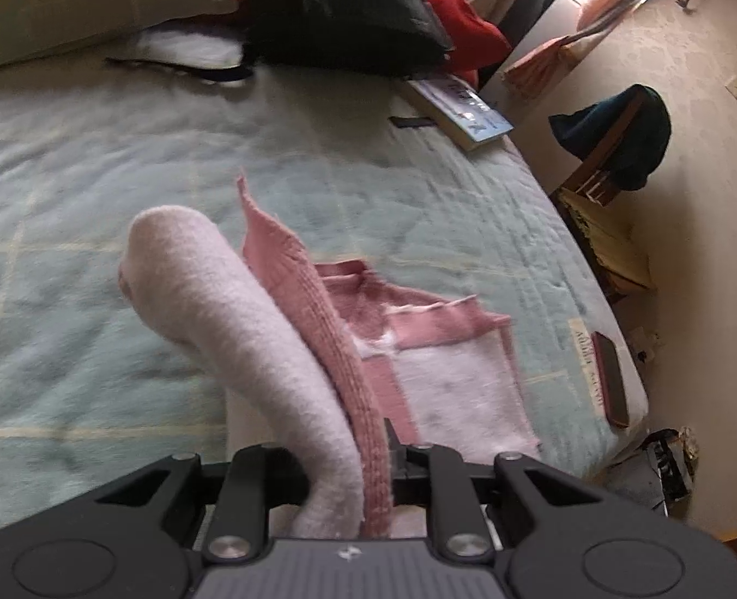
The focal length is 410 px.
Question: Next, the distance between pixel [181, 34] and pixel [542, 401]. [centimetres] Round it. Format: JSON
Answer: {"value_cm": 71}

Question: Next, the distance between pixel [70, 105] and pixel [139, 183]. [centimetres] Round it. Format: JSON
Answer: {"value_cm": 17}

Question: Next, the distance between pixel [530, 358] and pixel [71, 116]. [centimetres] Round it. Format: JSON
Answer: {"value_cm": 60}

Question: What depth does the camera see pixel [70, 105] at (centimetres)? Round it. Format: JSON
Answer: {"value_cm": 32}

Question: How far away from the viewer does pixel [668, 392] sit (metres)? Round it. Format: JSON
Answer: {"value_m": 1.30}

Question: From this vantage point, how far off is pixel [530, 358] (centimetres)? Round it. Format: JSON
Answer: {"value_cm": 47}

